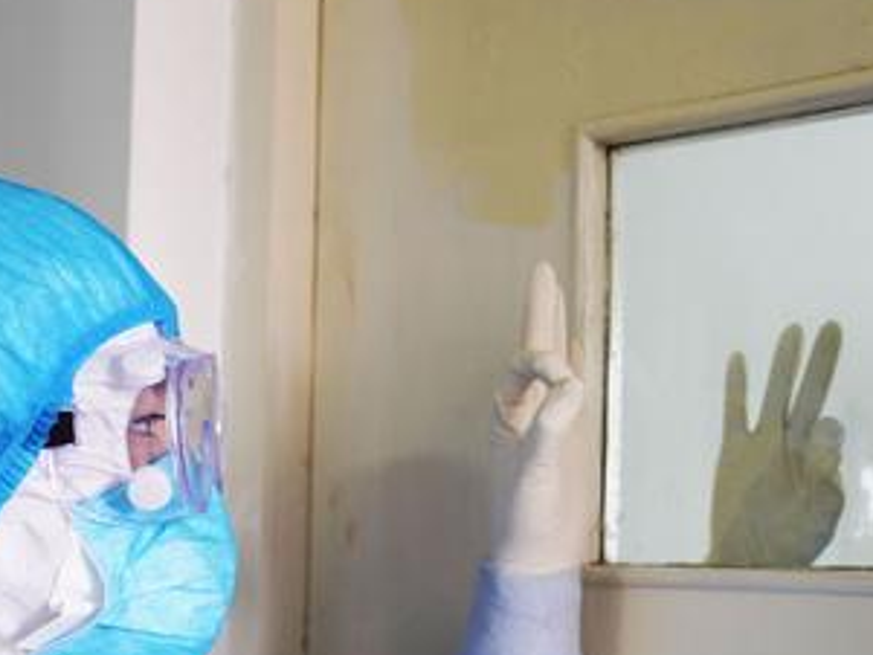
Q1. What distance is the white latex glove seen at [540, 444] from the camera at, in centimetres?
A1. 98.3 cm.

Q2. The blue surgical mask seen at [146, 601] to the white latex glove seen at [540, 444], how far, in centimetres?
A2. 24.1 cm.

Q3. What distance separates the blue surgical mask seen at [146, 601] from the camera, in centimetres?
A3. 92.0 cm.

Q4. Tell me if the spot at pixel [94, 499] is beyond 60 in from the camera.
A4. No.

